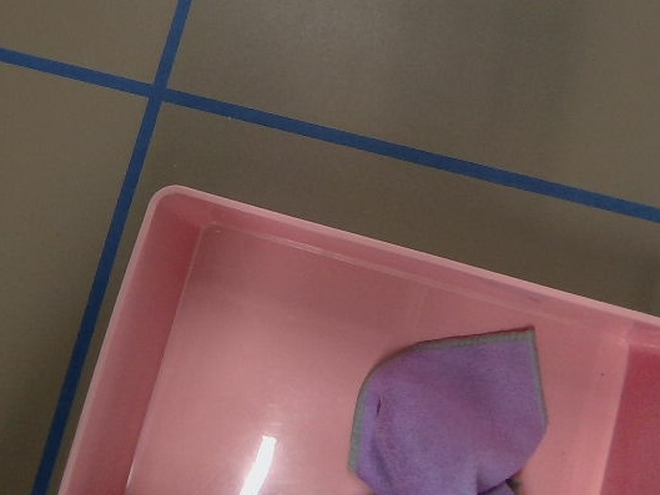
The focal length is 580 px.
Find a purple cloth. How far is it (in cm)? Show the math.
Pixel: (451, 413)
Endpoints: (356, 415), (545, 415)
Apparent span = 545 - 356 = 189 px
Physical span ~ 12.3 cm
Distance from the camera = focal length * physical span / apparent span = 580 * 12.3 / 189 = 37.7 cm
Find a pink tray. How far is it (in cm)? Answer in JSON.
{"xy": [253, 318], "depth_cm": 39.3}
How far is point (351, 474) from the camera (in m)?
0.378
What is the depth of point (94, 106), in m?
0.421
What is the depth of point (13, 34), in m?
0.430
